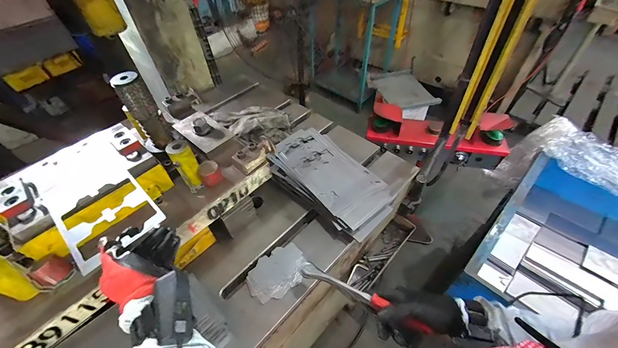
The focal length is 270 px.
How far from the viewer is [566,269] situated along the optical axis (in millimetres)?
1137

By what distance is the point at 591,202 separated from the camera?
130.6 cm

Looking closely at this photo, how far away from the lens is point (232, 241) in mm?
623

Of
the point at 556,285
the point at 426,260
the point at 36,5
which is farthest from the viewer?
the point at 426,260

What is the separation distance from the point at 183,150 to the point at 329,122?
52.6cm

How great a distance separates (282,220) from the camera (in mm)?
674

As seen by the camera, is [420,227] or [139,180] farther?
[420,227]

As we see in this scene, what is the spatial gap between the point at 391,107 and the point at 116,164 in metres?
1.035

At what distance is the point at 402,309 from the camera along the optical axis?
41.1 centimetres

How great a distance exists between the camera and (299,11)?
57.85 inches

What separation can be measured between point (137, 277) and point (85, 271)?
0.104 m

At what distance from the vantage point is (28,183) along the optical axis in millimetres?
468

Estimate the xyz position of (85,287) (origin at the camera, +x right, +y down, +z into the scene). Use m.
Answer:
(-0.358, 0.182, 0.436)

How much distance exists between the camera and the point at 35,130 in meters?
1.948

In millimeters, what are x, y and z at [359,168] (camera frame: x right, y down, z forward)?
(125, -12, 671)

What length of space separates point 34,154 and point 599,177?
330.9cm

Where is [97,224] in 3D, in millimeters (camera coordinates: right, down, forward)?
(-320, 77, 413)

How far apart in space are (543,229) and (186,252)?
151.1cm

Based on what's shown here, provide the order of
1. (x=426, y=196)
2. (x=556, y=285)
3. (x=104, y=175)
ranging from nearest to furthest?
1. (x=104, y=175)
2. (x=556, y=285)
3. (x=426, y=196)

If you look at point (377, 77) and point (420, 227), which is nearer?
point (420, 227)

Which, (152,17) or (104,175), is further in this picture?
(152,17)

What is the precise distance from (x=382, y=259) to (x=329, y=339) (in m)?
0.617

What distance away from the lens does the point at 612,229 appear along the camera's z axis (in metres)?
1.267
